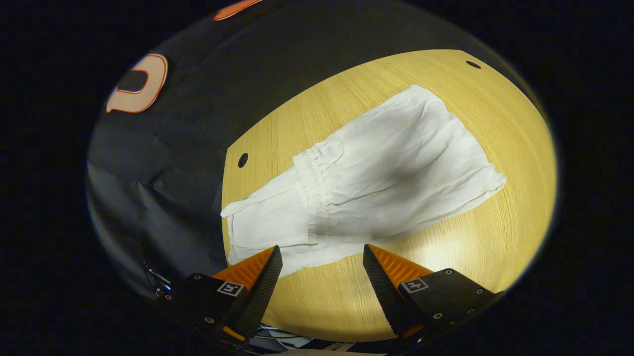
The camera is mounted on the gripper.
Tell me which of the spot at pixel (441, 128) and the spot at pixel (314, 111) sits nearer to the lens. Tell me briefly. That would be the spot at pixel (441, 128).
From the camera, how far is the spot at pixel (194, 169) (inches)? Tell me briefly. Roughly 19.8 in.
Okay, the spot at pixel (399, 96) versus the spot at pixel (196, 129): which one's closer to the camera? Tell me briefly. The spot at pixel (399, 96) is closer.
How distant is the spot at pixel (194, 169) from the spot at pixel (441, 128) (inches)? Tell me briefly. My estimate is 29.9 in.
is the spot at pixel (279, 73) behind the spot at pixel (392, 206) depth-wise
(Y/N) Y
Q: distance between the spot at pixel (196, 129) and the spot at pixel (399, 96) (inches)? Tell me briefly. They're about 21.3 in apart.
